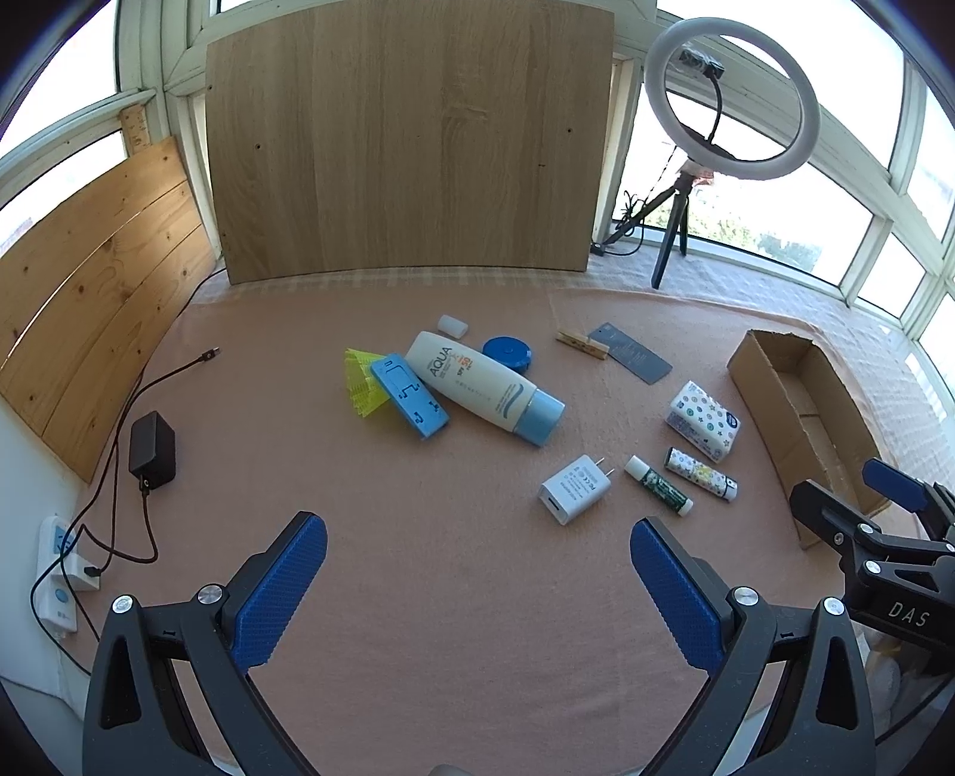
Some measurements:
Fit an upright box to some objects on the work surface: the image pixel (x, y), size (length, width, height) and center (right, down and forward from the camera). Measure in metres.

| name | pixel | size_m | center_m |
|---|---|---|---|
| white usb charger | [570, 492] | [0.054, 0.035, 0.024] | [0.077, 0.080, 0.273] |
| green lip balm tube | [648, 477] | [0.068, 0.015, 0.016] | [0.154, 0.085, 0.279] |
| white sunscreen tube | [493, 391] | [0.138, 0.038, 0.049] | [0.003, 0.005, 0.317] |

